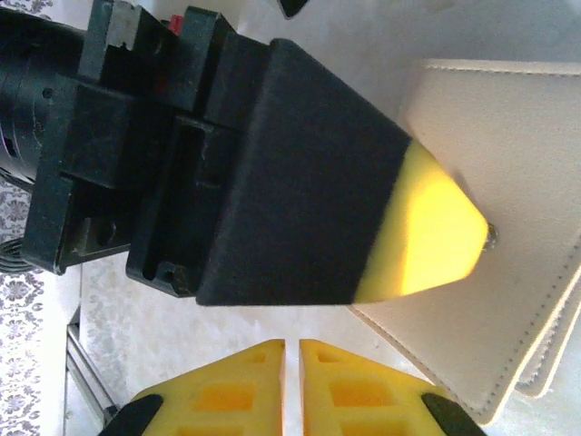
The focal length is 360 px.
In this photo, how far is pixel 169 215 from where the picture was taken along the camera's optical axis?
0.09 m

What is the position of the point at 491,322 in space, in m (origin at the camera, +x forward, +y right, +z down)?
(0.108, 0.061, 0.031)

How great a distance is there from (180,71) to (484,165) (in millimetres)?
93

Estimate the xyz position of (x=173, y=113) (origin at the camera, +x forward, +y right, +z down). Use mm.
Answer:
(82, -27, -25)

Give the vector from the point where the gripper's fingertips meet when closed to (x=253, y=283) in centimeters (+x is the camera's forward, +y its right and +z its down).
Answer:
(-1.8, -0.8, -2.2)

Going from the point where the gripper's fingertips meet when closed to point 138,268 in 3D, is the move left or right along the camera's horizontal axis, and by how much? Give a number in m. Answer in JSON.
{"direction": "left", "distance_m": 0.038}

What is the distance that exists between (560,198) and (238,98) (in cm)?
8.7

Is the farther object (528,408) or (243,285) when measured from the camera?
(528,408)

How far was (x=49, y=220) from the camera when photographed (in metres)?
0.08

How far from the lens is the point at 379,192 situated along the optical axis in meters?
0.07

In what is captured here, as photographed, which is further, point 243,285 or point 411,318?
point 411,318

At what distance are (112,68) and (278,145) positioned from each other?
40 mm

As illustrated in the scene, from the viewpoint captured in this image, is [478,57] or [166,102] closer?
[166,102]

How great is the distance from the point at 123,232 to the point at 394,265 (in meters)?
0.07

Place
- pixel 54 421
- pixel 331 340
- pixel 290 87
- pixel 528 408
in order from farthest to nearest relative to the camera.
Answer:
pixel 54 421
pixel 331 340
pixel 528 408
pixel 290 87

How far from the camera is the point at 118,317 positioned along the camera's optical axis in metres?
0.40

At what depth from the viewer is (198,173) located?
0.08 m

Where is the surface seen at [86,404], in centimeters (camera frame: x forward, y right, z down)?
(48.7, -28.1, 25.2)

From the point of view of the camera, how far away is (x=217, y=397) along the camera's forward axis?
7.1 cm

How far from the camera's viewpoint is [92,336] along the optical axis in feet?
1.57

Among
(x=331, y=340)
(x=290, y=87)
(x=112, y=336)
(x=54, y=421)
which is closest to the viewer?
(x=290, y=87)

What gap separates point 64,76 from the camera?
0.07 m

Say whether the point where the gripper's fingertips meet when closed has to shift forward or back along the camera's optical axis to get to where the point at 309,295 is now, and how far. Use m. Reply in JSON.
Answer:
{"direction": "back", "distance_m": 0.018}

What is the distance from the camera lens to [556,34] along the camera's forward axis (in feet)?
0.38

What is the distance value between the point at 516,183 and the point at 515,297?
33 mm

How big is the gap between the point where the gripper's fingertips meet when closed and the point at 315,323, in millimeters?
99

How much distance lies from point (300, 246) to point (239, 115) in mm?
32
